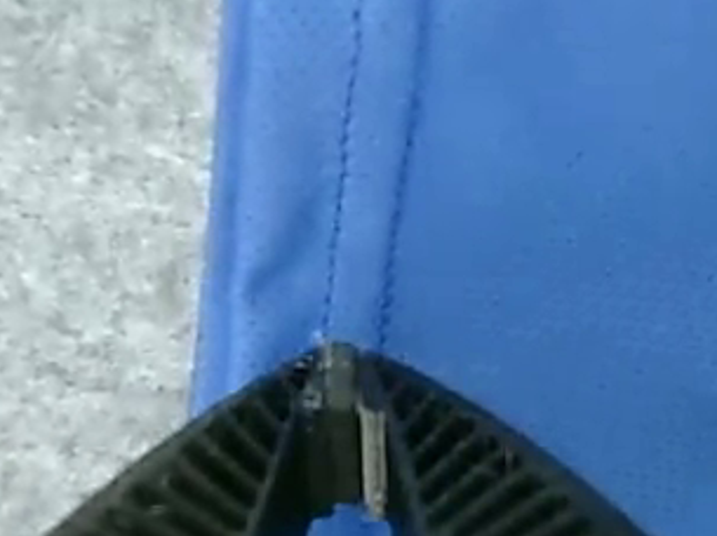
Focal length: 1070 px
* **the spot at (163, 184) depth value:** 13.3cm
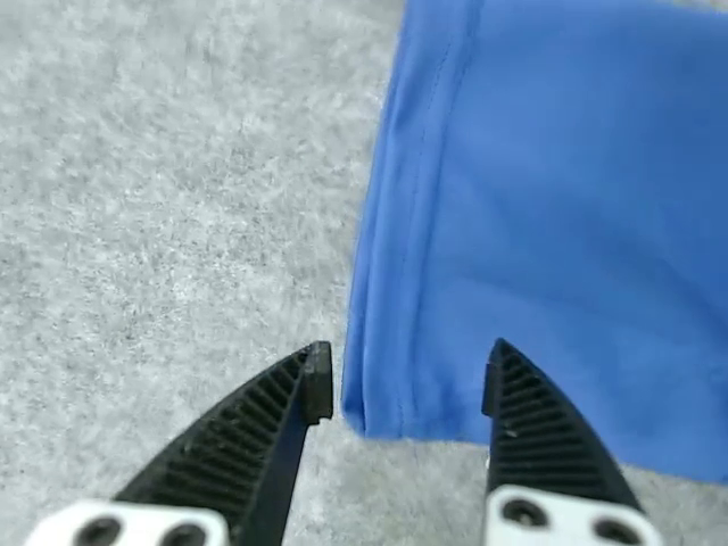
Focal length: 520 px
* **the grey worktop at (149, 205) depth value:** 17.7cm
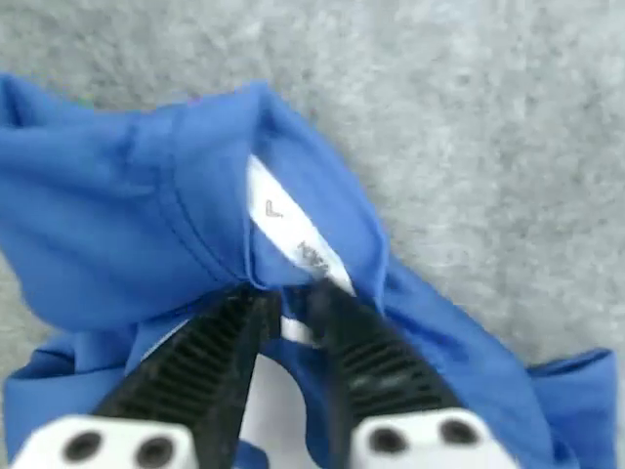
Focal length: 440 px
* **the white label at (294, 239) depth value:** 11.4cm
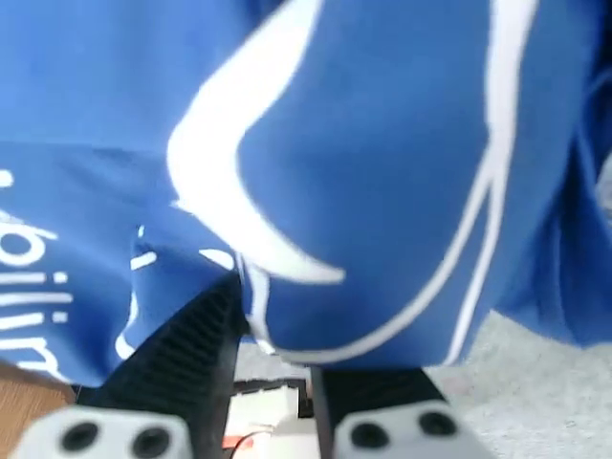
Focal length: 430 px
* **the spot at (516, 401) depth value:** 25.2cm
